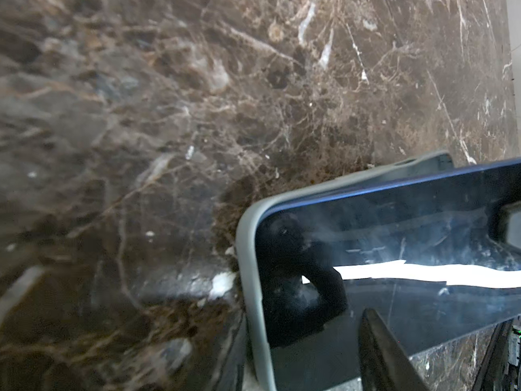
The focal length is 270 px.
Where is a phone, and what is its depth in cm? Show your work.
Pixel: (391, 247)
Edges: (387, 181), (419, 351)
Apparent size = √((419 − 387)² + (351 − 181)²) = 173 px
Actual size ≈ 7.3 cm
Depth = focal length × actual size ÷ apparent size = 270 × 7.3 ÷ 173 = 11.4 cm
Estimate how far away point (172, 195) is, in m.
0.086
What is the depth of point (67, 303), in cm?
6.8
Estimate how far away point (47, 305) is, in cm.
6.5
